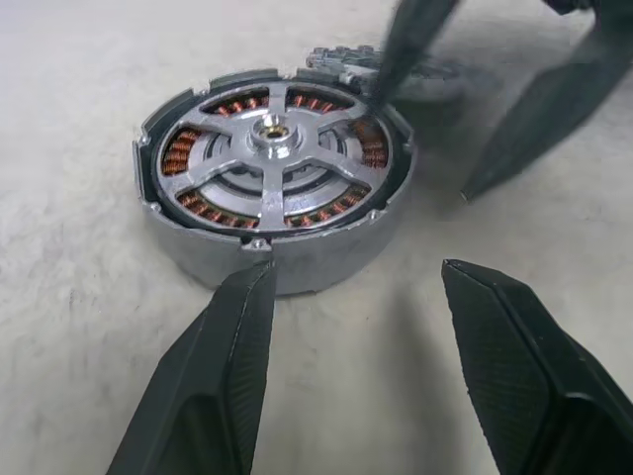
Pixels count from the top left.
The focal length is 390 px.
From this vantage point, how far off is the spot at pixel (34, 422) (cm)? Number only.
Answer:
9.6
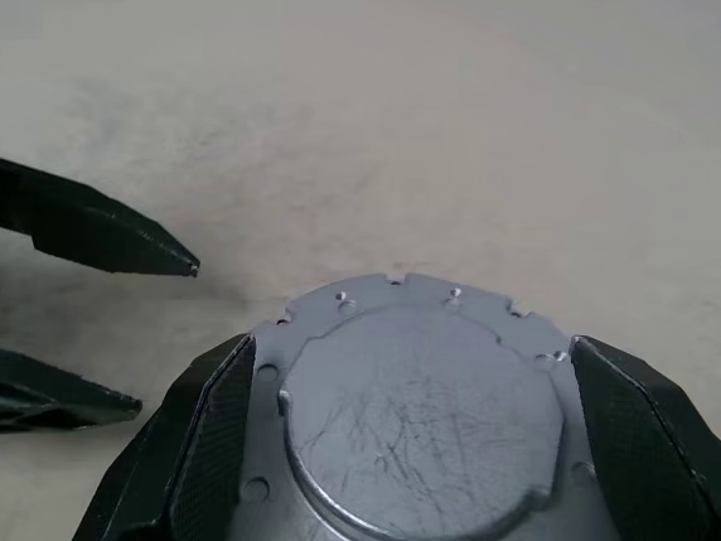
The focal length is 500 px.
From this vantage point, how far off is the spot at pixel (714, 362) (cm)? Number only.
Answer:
13.6
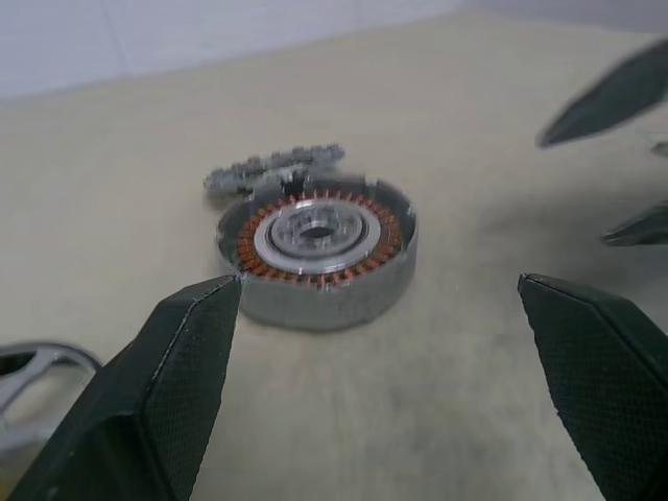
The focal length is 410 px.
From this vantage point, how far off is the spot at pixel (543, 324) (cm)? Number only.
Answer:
9.1
